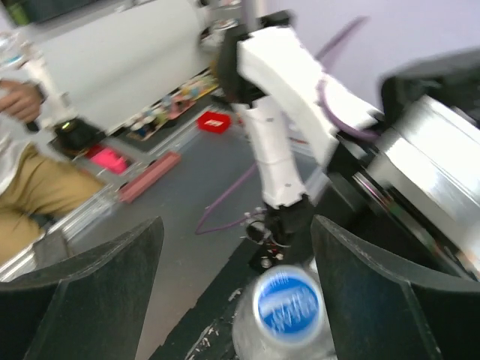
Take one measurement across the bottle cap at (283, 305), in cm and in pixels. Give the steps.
Actual size ≈ 2.7 cm
Edges: (254, 308), (323, 303)
Apparent size = √((323 − 254)² + (308 − 303)²) = 69 px
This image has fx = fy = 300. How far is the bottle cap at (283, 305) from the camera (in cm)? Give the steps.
Depth = focal length × actual size / apparent size = 300 × 2.7 / 69 = 11.7 cm
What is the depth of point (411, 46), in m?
0.544
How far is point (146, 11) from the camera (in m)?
2.193
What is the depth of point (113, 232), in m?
0.735
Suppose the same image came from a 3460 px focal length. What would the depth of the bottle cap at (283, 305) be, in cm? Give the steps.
Depth = focal length × actual size / apparent size = 3460 × 2.7 / 69 = 135.4 cm
